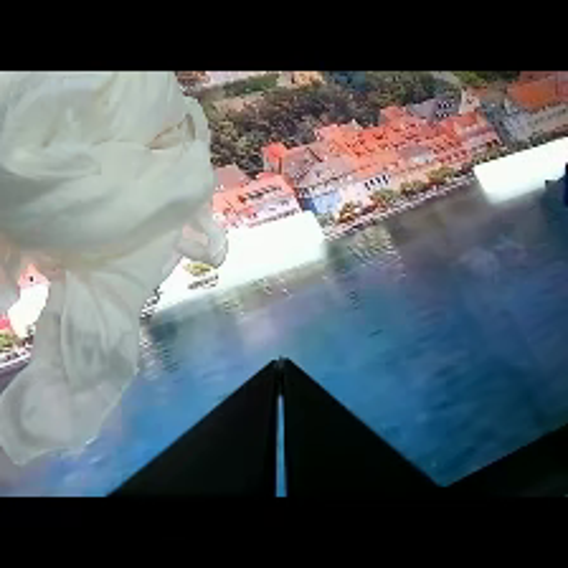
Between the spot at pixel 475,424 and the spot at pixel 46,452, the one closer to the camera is the spot at pixel 46,452.
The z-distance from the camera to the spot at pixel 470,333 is 650 mm.
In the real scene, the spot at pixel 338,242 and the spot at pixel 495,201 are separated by 208 mm, point to point.
